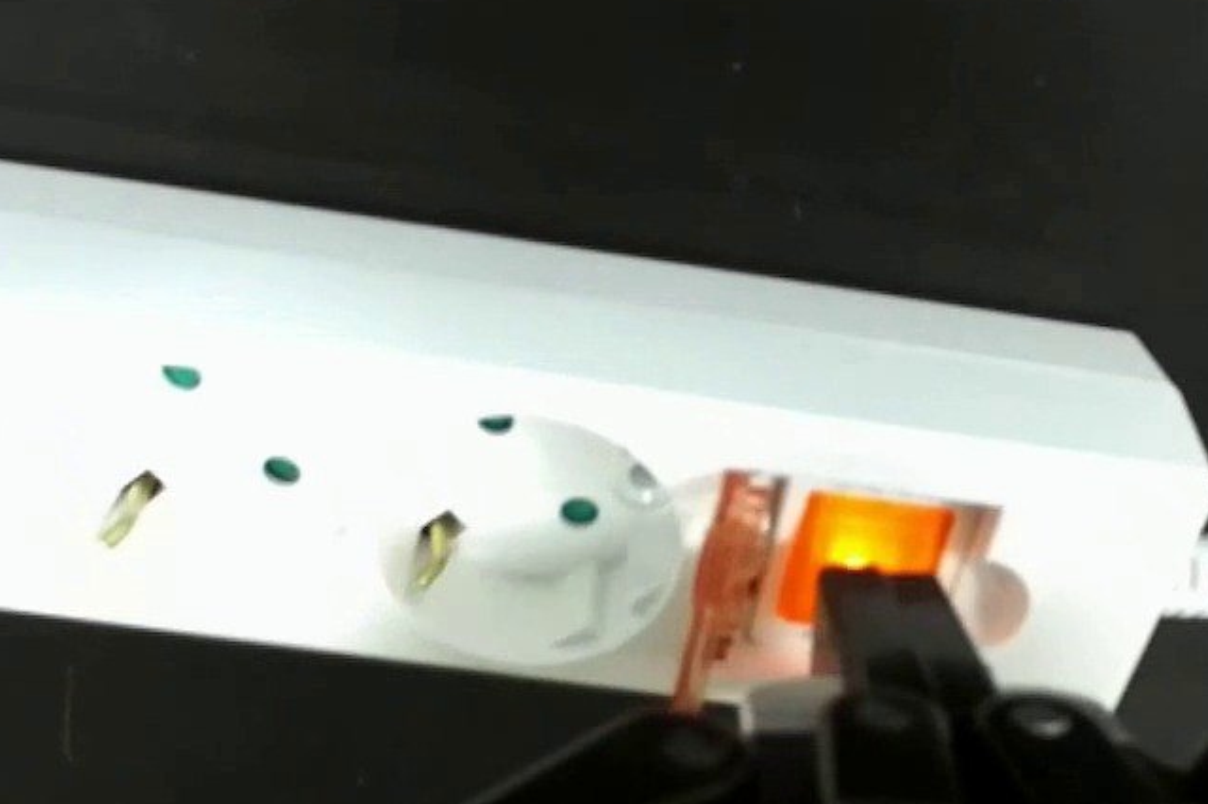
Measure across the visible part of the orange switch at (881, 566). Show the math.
Physical size ≈ 2.0 cm
Edge pixels: (790, 554), (934, 573)
Size in pixels = √((934 − 790)² + (573 − 554)²) = 145 px
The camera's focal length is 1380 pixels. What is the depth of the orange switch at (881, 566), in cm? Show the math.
Distance = focal length × physical size ÷ size in pixels = 1380 × 2.0 ÷ 145 = 19.0 cm
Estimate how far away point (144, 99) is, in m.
0.186
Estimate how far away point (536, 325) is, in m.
0.176
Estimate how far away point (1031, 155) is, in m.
0.188
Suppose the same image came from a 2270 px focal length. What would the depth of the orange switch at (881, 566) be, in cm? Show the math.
Distance = focal length × physical size ÷ size in pixels = 2270 × 2.0 ÷ 145 = 31.3 cm
